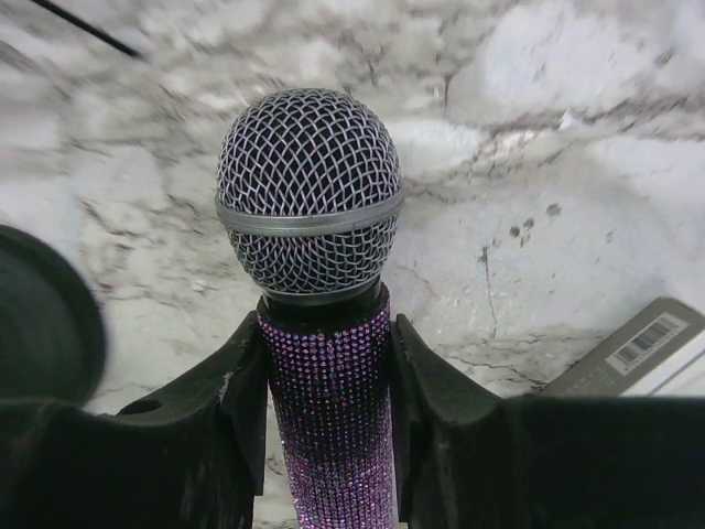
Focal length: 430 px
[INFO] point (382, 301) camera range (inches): 5.0
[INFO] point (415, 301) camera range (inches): 7.9
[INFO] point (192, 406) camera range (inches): 2.9
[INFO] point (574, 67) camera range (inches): 6.9
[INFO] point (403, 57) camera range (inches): 7.0
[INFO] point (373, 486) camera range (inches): 5.7
